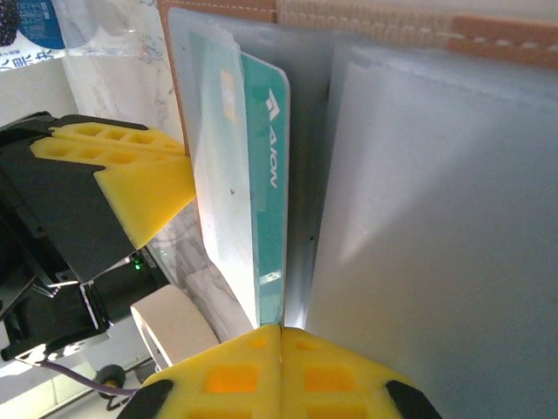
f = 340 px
Query: Please give distance of the spot at pixel (238,51) from the spot at pixel (108,155). Answer in millimeters.
Result: 86
Query: If I'm looking through this camera, how far away is the spot at pixel (122,311)? Answer in millimeters.
Result: 386
Query: the spot at pixel (186,226) or the spot at pixel (398,83) nearer to camera
Result: spot at pixel (398,83)
Query: Is the spot at pixel (238,51) nearer to the camera than the spot at pixel (38,330), or the other way round?
Result: spot at pixel (238,51)
Query: Give me the range from the camera to the spot at pixel (108,155). Answer in millimeters.
Result: 134
